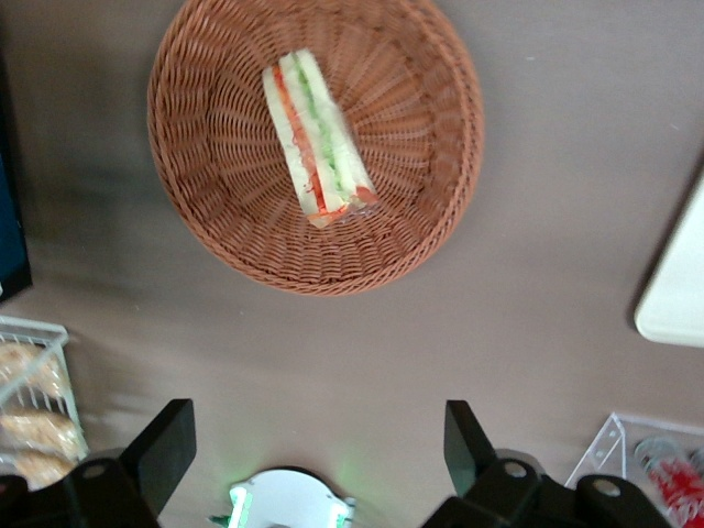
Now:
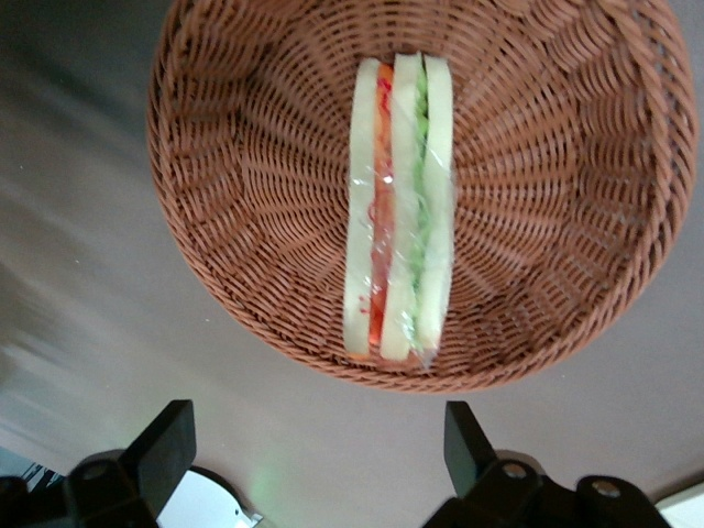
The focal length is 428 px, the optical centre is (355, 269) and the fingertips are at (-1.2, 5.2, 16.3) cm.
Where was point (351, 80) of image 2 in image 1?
[262, 85]
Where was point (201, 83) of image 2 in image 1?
[178, 125]
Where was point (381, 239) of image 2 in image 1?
[305, 152]
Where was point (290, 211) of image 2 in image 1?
[264, 192]
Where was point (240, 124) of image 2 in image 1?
[211, 147]
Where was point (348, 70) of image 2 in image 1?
[258, 82]
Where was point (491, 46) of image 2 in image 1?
[330, 33]
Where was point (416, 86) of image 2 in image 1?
[295, 68]
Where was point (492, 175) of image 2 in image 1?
[368, 105]
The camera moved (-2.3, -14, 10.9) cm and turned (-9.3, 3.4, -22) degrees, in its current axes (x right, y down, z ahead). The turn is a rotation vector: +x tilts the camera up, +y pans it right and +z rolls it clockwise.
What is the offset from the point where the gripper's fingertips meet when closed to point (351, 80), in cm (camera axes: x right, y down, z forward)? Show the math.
Match in image 1: (262, 85)
Lens distortion: small
Corrected for the turn = (262, 85) rotated by (9.3, -3.4, 22) degrees = (324, -35)
Shift in y = -35 - 80 = -115 px
Pixels from centre = -35 - 269 = -304 px
Depth = (focal length · move down - pixels from centre · move ahead) / shift = (428 · (-14) - (-304) · 10.9) / (-115) = (-5992 - (-3313.6)) / (-115) = -2678.4 / (-115) = 23.3 cm
Right of the camera = (x - centre x) · depth / focal length = (351 - 355) · 23.3 / 428 = -0.2 cm
Down from the camera = (y - centre y) · depth / focal length = (80 - 269) · 23.3 / 428 = -10.3 cm
Offset = (right, down, depth) - fingertips = (-0.2, -10.3, 23.3) - (-1.2, 5.2, 16.3) = (1.0, -15.5, 7.0) cm
Between the fingers? no
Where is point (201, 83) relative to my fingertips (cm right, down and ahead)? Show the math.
Match in image 1: (178, 125)
Lens distortion: small
Corrected for the turn = (178, 125) rotated by (9.3, -3.4, 22) degrees = (220, -30)
Shift in y = -30 - 83 = -113 px
Pixels from centre = -30 - 269 = -299 px
Depth = (focal length · move down - pixels from centre · move ahead) / shift = (428 · (-14) - (-299) · 10.9) / (-113) = (-5992 - (-3259.1)) / (-113) = -2732.9 / (-113) = 24.2 cm
Right of the camera ≈ -8.7 cm
Down from the camera ≈ -10.7 cm
Offset = (right, down, depth) - fingertips = (-8.7, -10.7, 24.2) - (-1.2, 5.2, 16.3) = (-7.5, -15.9, 7.9) cm
Between the fingers? no
